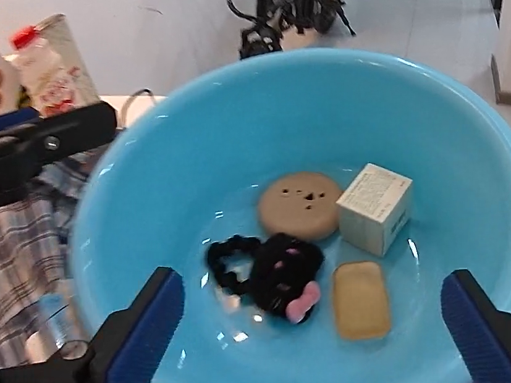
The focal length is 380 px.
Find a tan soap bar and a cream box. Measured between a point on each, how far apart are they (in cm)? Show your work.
Tan soap bar: at (361, 300), depth ≈ 27.1 cm
Cream box: at (376, 209), depth ≈ 28.2 cm
Gap across the image ≈ 6.9 cm
Depth gap = 28.2 - 27.1 = 1.1 cm
Straight-line distance = √(gap across the image² + depth gap²) = √(6.9² + 1.1²) = 7.0 cm
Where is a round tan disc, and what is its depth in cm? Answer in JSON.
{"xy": [300, 206], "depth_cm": 33.9}
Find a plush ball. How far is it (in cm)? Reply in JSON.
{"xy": [271, 269], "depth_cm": 27.2}
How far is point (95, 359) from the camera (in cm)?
6.8
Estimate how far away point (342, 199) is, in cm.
29.4
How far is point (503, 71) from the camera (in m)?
1.396
